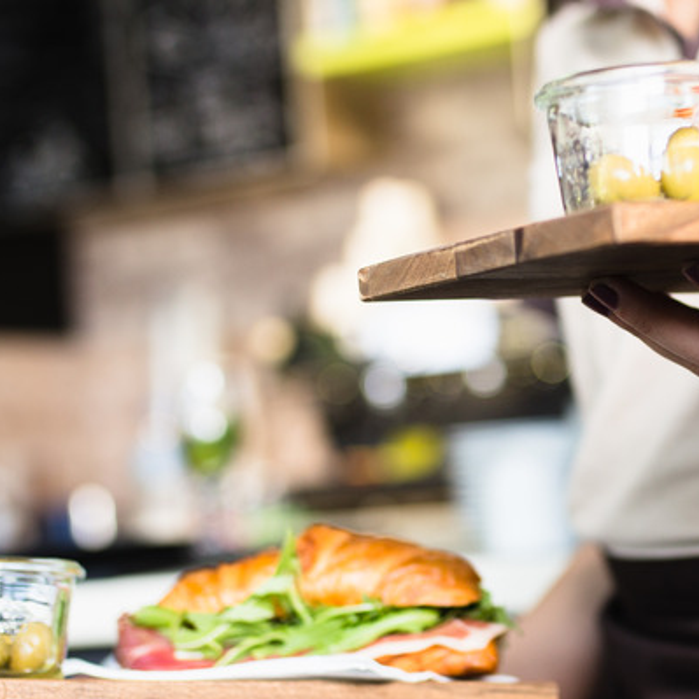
### Which lies at a shorter distance from the camera: the glass jar of olives at (645, 132) or the croissant sandwich at (323, 608)?
[A] the croissant sandwich
[B] the glass jar of olives
[B] the glass jar of olives

### Distance from the glass jar of olives at (645, 132) to the croissant sandwich at (323, 608)?
[A] 0.496m
[B] 0.209m
[C] 0.322m
[D] 0.763m
[C] 0.322m

### How long is the croissant sandwich at (323, 608) in reality?
[A] 1.085m
[B] 0.175m
[C] 0.322m
[D] 0.591m
[B] 0.175m

